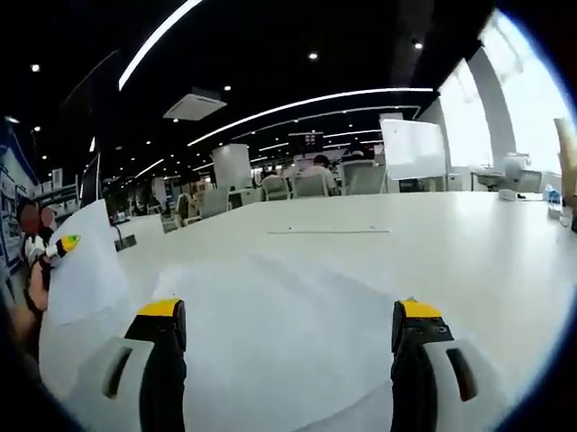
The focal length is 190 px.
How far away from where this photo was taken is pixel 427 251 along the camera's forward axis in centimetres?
23.0

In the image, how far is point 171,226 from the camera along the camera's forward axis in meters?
2.234

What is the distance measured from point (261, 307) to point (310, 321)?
5.7cm

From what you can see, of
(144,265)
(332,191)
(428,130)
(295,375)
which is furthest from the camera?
(332,191)

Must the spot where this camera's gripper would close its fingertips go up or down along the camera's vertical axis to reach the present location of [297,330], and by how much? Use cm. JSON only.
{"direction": "down", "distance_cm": 4.0}

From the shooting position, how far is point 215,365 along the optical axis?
104 millimetres

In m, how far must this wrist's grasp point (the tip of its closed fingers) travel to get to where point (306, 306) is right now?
0.057

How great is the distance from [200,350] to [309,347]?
91mm

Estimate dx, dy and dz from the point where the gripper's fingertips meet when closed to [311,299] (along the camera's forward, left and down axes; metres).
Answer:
(0.057, -0.012, 0.029)

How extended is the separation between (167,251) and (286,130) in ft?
18.746

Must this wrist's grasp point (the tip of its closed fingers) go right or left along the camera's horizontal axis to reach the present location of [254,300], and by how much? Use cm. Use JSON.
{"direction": "left", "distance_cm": 4.9}

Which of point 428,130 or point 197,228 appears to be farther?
point 428,130

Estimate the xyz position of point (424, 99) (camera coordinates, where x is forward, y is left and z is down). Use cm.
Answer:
(335.5, -365.7, -322.8)

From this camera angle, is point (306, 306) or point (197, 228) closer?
point (306, 306)

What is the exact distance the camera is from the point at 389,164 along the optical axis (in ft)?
5.040

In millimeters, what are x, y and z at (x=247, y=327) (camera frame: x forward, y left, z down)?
(151, 38, 100)

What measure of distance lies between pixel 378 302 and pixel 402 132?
1.907m

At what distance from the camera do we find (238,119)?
4.267 metres

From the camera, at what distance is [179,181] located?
476.8cm

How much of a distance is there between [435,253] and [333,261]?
0.529 ft

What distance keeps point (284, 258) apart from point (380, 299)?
17.2cm

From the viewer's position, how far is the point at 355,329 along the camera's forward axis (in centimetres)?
12.9

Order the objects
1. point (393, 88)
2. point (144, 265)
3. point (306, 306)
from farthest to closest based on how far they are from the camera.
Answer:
1. point (393, 88)
2. point (144, 265)
3. point (306, 306)

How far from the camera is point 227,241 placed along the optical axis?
43.8cm

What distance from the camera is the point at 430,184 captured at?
2.780 meters

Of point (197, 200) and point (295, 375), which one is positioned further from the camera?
point (197, 200)

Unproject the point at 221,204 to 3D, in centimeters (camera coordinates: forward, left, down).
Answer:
(245.2, 91.2, -18.8)
